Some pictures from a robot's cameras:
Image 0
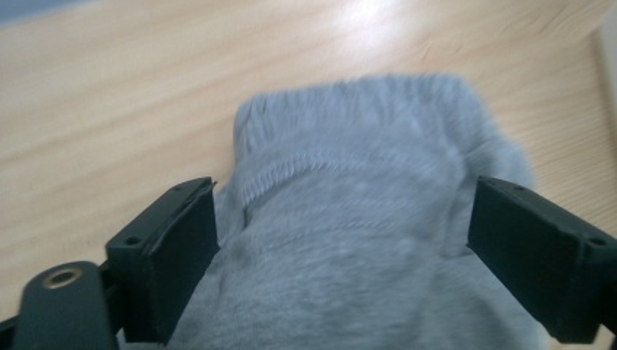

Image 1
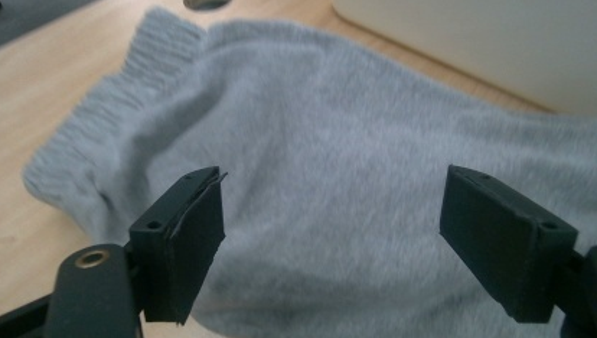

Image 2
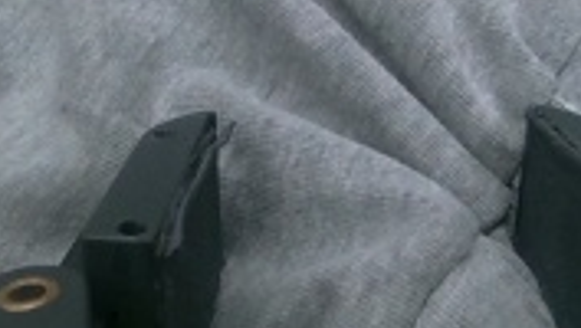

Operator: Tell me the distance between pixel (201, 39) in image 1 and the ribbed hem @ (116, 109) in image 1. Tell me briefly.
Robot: Looks like 64 millimeters.
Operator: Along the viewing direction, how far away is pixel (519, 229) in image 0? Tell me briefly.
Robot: Somewhere near 78 millimeters.
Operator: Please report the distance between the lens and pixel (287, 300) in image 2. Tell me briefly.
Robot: About 91 millimeters.
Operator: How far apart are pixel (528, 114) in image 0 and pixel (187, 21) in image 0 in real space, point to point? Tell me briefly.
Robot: It comes to 247 millimeters.
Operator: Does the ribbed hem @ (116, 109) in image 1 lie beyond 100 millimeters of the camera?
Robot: yes
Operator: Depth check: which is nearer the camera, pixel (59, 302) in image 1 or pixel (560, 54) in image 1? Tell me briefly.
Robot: Pixel (59, 302) in image 1 is the nearer one.
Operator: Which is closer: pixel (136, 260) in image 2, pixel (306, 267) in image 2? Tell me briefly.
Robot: Pixel (136, 260) in image 2 is in front.
